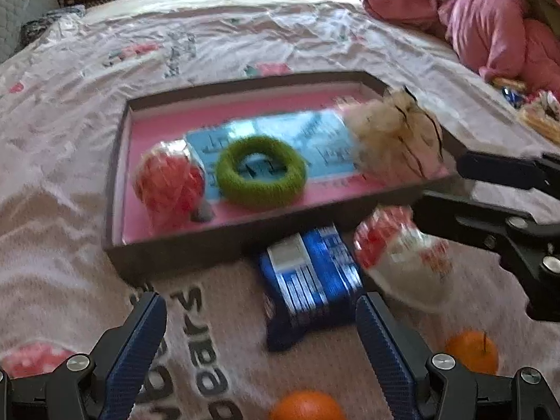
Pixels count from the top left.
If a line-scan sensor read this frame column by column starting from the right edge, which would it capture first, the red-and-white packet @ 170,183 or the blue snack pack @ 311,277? the blue snack pack
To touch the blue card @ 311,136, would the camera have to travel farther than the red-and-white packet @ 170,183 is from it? yes
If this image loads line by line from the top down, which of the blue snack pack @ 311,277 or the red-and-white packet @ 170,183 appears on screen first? the red-and-white packet
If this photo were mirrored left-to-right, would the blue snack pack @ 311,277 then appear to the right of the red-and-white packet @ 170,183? no
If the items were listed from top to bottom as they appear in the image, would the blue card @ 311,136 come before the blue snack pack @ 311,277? yes
